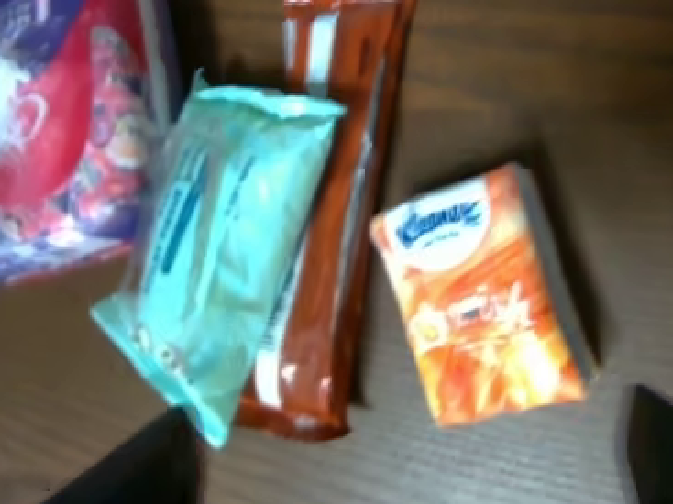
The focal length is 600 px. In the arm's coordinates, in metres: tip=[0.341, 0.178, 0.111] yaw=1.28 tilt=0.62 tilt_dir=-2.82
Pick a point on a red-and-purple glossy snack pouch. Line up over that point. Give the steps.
Red-and-purple glossy snack pouch: pixel (17, 123)
Going straight down, the gripper lands at: (513, 367)
Offset right in the image ~ -0.178 m
Offset up in the image ~ 0.083 m
Image right, in the arm's axes = (cos(yaw), sin(yaw)) = (cos(1.28), sin(1.28)) = (0.287, 0.958)
Image up, in the arm's axes = (-sin(yaw), cos(yaw)) = (-0.958, 0.287)
Move = offset right * image right + offset up * image up = -0.178 * (0.287, 0.958) + 0.083 * (-0.958, 0.287) = (-0.131, -0.147) m
Goal = tip + move = (0.341, 0.178) + (-0.131, -0.147) = (0.210, 0.031) m
Length of the move = sqrt((-0.131)**2 + (-0.147)**2) = 0.197 m
Lined up to begin with (within 0.02 m)? 0.197 >= 0.02, so no
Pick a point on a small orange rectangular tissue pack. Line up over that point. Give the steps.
Small orange rectangular tissue pack: pixel (485, 317)
Going straight down, the gripper lands at: (513, 367)
Offset right in the image ~ -0.008 m
Offset up in the image ~ 0.014 m
Image right, in the arm's axes = (cos(yaw), sin(yaw)) = (cos(1.28), sin(1.28)) = (0.287, 0.958)
Image up, in the arm's axes = (-sin(yaw), cos(yaw)) = (-0.958, 0.287)
Move = offset right * image right + offset up * image up = -0.008 * (0.287, 0.958) + 0.014 * (-0.958, 0.287) = (-0.016, -0.004) m
Goal = tip + move = (0.341, 0.178) + (-0.016, -0.004) = (0.325, 0.174) m
Length of the move = sqrt((-0.016)**2 + (-0.004)**2) = 0.016 m
Lined up to begin with (within 0.02 m)? 0.016 < 0.02, so yes
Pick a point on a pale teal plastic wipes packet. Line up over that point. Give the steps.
Pale teal plastic wipes packet: pixel (220, 244)
Going straight down, the gripper lands at: (513, 367)
Offset right in the image ~ -0.094 m
Offset up in the image ~ 0.038 m
Image right, in the arm's axes = (cos(yaw), sin(yaw)) = (cos(1.28), sin(1.28)) = (0.287, 0.958)
Image up, in the arm's axes = (-sin(yaw), cos(yaw)) = (-0.958, 0.287)
Move = offset right * image right + offset up * image up = -0.094 * (0.287, 0.958) + 0.038 * (-0.958, 0.287) = (-0.063, -0.079) m
Goal = tip + move = (0.341, 0.178) + (-0.063, -0.079) = (0.278, 0.099) m
Length of the move = sqrt((-0.063)**2 + (-0.079)**2) = 0.101 m
Lined up to begin with (within 0.02 m)? 0.101 >= 0.02, so no
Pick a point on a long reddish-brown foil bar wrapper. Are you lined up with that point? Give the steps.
Long reddish-brown foil bar wrapper: pixel (364, 123)
Going straight down, the gripper lands at: (513, 367)
Offset right in the image ~ -0.054 m
Offset up in the image ~ 0.081 m
Image right, in the arm's axes = (cos(yaw), sin(yaw)) = (cos(1.28), sin(1.28)) = (0.287, 0.958)
Image up, in the arm's axes = (-sin(yaw), cos(yaw)) = (-0.958, 0.287)
Move = offset right * image right + offset up * image up = -0.054 * (0.287, 0.958) + 0.081 * (-0.958, 0.287) = (-0.093, -0.028) m
Goal = tip + move = (0.341, 0.178) + (-0.093, -0.028) = (0.248, 0.150) m
Length of the move = sqrt((-0.093)**2 + (-0.028)**2) = 0.097 m
Lined up (within 0.02 m)? 0.097 >= 0.02, so no
